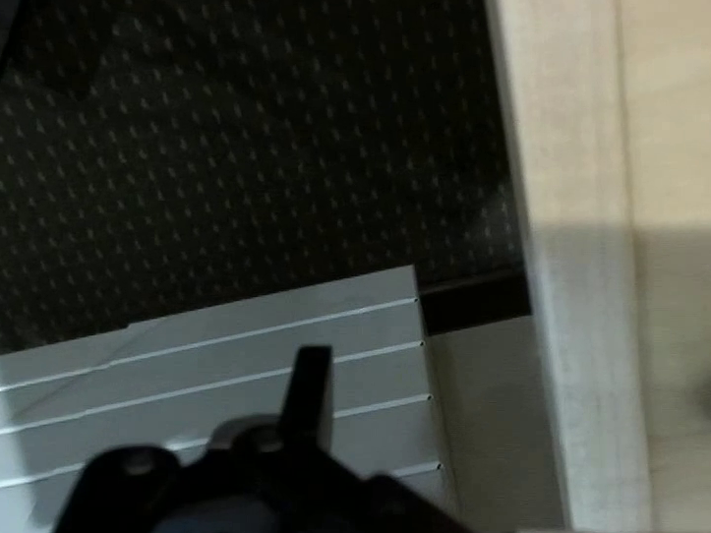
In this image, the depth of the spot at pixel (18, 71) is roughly 860 millimeters.
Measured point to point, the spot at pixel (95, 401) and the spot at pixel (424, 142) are 472 millimeters apart.
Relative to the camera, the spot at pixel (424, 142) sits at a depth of 884 millimeters.
